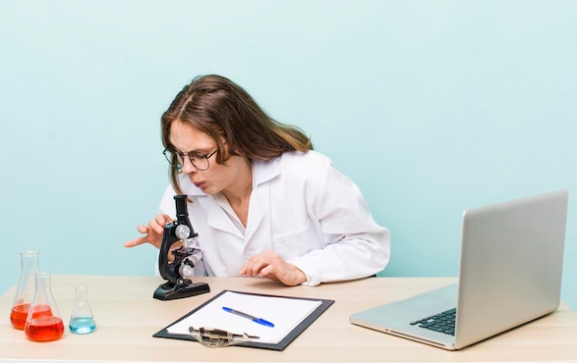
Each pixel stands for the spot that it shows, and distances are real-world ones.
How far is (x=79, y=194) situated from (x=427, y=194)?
131cm

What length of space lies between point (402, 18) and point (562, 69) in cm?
60

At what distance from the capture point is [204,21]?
2637mm

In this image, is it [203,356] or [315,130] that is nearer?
[203,356]

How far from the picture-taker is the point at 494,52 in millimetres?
2591

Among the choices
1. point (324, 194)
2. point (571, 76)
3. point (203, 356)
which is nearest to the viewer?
point (203, 356)

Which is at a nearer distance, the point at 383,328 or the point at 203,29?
the point at 383,328

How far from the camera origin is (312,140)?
2667 millimetres

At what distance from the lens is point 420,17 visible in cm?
258

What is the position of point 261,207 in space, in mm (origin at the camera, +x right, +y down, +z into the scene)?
(-80, 79, 2208)

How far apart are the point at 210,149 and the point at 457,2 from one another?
111 cm

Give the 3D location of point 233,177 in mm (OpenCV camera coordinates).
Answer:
(-163, -13, 2169)

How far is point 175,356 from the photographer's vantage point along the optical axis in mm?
1402

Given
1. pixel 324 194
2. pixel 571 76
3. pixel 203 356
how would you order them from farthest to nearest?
pixel 571 76, pixel 324 194, pixel 203 356

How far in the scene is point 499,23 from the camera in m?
2.57

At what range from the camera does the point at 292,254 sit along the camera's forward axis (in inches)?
88.1

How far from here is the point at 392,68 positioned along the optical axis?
8.57 ft

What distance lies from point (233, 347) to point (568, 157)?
1687 mm

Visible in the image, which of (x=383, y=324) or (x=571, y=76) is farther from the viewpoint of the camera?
(x=571, y=76)

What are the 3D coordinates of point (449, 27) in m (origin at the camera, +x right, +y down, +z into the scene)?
(0.57, -0.55, 2.58)

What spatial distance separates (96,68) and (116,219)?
57 centimetres

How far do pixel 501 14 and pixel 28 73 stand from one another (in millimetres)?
1736

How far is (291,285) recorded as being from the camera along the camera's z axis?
192 centimetres
